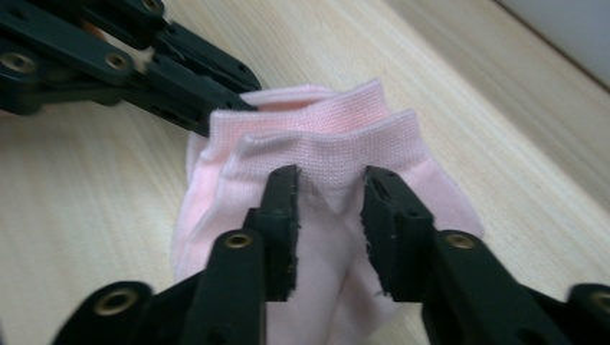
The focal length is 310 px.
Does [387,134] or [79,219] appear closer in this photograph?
[387,134]

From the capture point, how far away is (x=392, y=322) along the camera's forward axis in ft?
0.356

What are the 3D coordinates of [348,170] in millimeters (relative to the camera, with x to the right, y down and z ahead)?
(13, -1, 94)

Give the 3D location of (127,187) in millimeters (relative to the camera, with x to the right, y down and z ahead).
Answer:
(-75, 7, 132)

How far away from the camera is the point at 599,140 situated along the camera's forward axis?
12.9 cm

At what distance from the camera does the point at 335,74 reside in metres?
0.145

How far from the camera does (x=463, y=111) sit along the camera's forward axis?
13.6cm

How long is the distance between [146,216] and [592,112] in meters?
0.193

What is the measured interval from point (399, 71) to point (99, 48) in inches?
4.59

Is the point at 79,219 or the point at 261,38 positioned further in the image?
the point at 261,38

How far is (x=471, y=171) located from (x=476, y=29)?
0.240 ft

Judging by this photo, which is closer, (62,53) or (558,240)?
(62,53)

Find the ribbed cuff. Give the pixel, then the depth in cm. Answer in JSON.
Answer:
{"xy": [324, 147], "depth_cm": 9.3}

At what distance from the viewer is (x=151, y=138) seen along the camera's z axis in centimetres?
13.8

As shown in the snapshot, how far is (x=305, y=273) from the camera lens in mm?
94

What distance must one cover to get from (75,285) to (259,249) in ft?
0.334

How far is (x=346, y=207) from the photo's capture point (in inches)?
3.85

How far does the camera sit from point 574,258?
11.6 cm
